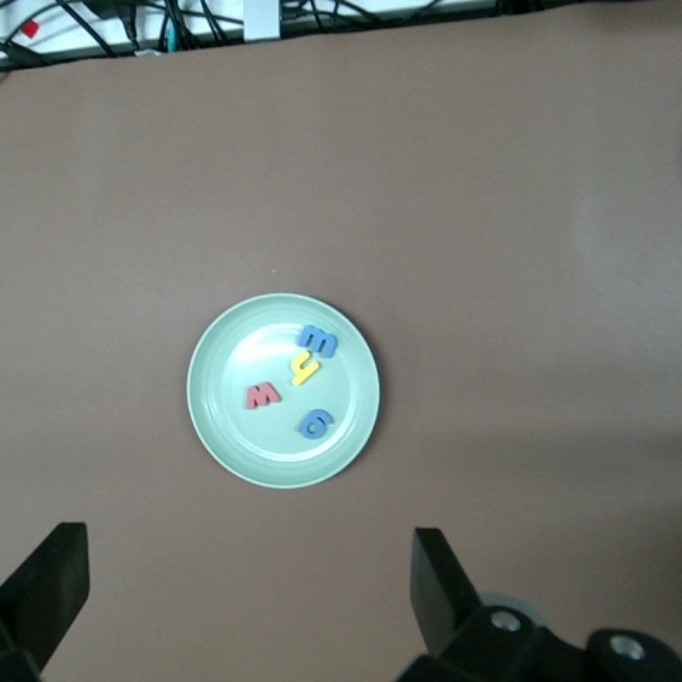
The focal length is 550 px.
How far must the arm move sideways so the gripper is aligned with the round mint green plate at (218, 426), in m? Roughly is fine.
Roughly 0.06 meters left.

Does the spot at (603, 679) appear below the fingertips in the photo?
Yes.

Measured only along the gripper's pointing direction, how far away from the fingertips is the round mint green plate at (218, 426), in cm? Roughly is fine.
Around 42 centimeters to go.

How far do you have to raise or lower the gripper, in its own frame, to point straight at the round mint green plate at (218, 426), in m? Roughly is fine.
Shift 0.06 meters down.

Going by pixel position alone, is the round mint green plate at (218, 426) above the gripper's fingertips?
Yes.

